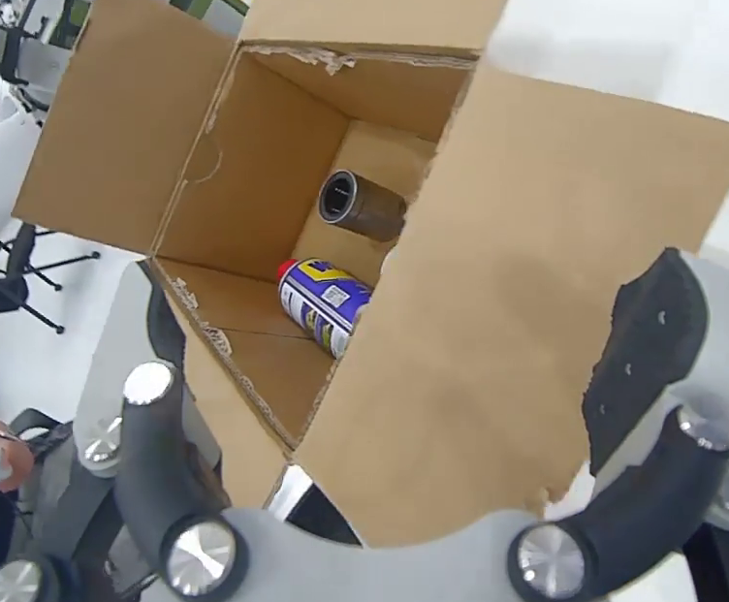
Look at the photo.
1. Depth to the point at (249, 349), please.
Approx. 362 mm.
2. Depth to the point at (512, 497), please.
Approx. 182 mm.
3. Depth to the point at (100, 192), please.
Approx. 423 mm.
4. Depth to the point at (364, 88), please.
Approx. 360 mm.
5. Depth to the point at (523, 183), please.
Approx. 188 mm.
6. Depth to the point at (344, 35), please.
Approx. 293 mm.
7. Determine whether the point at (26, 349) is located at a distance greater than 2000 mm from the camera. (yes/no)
Yes.
